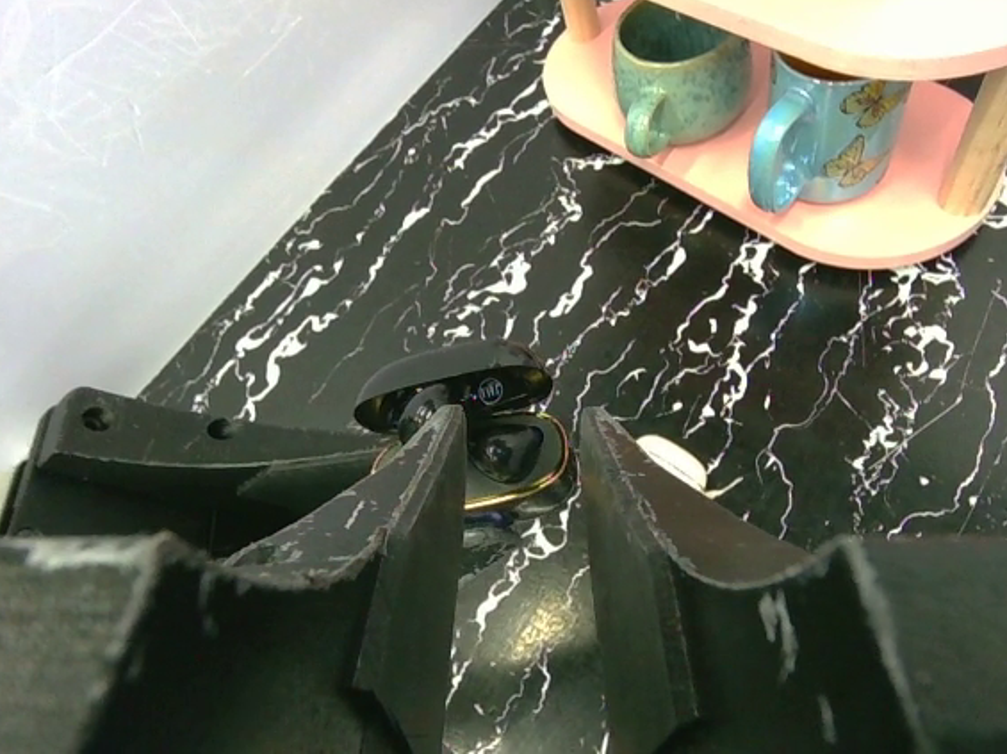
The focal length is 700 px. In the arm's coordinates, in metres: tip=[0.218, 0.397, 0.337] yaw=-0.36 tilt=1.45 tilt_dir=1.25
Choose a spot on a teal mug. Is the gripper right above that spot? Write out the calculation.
Teal mug: at (683, 72)
Where the gripper would land: (554, 478)
Gap right in the picture ≈ 0.059 m
Gap up in the picture ≈ 0.351 m
Picture right, in the arm's axes = (cos(yaw), sin(yaw)) = (cos(-0.36), sin(-0.36)) = (0.936, -0.352)
Picture up, in the arm's axes = (-sin(yaw), cos(yaw)) = (0.352, 0.936)
Move = gap right × picture right + gap up × picture up = 0.059 × (0.936, -0.352) + 0.351 × (0.352, 0.936) = (0.179, 0.308) m
Target = tip + move = (0.218, 0.397) + (0.179, 0.308) = (0.397, 0.705) m
Distance to move = √(0.179² + 0.308²) = 0.356 m
Lined up (within 0.02 m)? 0.356 ≥ 0.02, so no
